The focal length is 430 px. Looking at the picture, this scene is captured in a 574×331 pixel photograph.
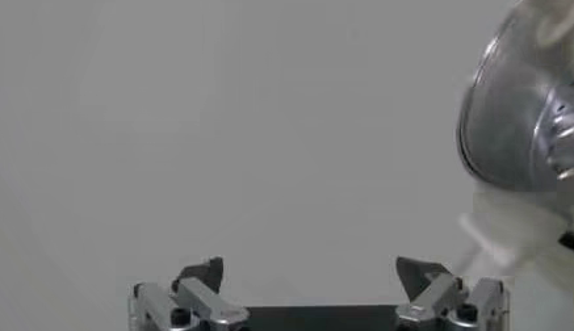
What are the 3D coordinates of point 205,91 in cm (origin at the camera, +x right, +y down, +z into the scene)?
(-10.9, -10.0, 58.1)

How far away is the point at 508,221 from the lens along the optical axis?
0.27 m

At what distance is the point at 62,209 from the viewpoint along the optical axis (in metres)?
0.63

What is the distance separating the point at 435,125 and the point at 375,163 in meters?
0.10

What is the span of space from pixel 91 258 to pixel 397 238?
0.45 meters

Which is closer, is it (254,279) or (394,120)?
(394,120)

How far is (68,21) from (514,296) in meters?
0.66

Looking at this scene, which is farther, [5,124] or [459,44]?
[5,124]

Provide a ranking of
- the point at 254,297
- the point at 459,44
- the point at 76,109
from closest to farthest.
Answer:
1. the point at 459,44
2. the point at 76,109
3. the point at 254,297

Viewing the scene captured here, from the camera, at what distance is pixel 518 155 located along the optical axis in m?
0.33

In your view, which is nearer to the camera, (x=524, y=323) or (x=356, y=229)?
(x=524, y=323)

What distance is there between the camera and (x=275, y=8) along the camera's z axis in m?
0.56

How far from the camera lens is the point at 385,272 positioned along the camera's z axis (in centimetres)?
62.9

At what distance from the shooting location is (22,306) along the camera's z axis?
2.173 feet

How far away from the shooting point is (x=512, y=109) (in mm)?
360

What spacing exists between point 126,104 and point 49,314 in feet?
1.16

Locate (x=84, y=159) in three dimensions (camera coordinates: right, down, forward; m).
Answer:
(-0.286, -0.008, 0.609)

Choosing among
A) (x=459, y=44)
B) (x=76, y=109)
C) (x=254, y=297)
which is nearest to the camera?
(x=459, y=44)

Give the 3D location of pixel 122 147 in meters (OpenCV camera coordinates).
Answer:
(-0.229, -0.025, 0.603)

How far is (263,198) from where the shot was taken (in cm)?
61.1

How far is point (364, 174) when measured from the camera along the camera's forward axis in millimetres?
598

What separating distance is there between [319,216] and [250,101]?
0.19 meters

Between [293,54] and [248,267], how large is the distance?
0.31 m
